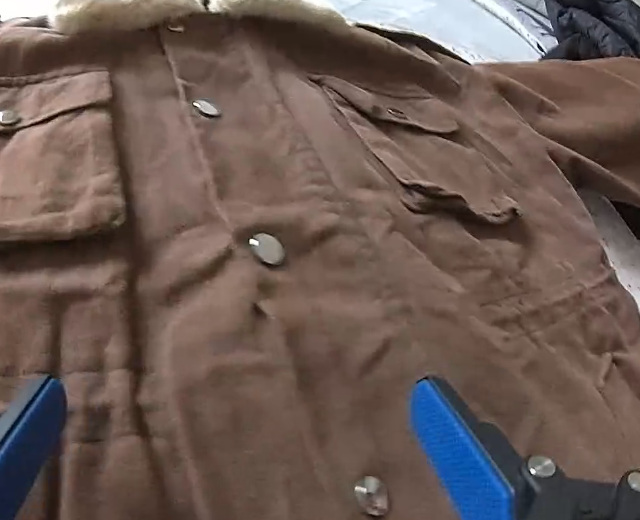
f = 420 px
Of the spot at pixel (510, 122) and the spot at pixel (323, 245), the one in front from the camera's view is the spot at pixel (323, 245).
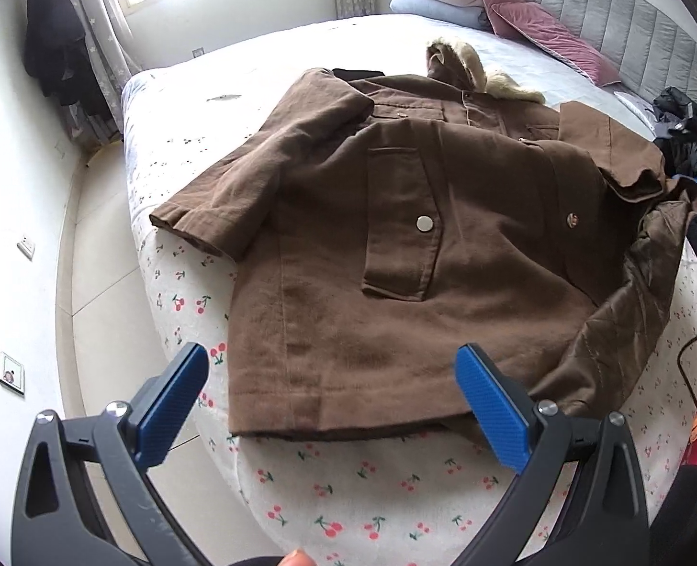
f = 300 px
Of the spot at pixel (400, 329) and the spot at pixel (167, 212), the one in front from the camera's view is the spot at pixel (400, 329).
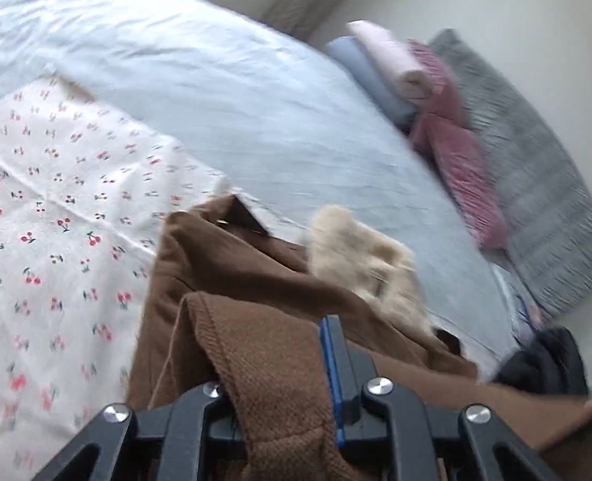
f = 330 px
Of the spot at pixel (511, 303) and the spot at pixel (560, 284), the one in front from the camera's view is the spot at pixel (511, 303).
